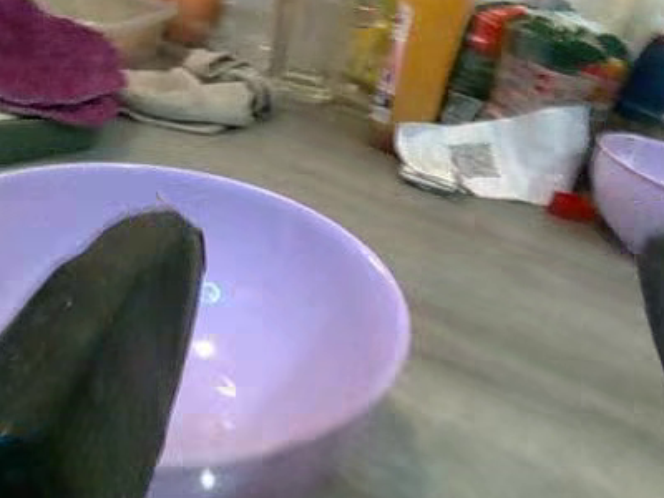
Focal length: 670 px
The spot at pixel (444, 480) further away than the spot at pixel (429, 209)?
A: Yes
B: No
B

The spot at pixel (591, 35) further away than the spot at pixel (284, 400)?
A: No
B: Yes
B

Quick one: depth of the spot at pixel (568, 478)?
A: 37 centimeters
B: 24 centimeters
B

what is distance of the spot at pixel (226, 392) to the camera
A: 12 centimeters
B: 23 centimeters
B

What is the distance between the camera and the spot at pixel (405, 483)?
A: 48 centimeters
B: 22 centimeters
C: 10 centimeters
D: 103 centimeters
B

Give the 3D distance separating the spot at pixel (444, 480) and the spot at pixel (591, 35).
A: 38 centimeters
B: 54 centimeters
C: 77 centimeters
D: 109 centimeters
A

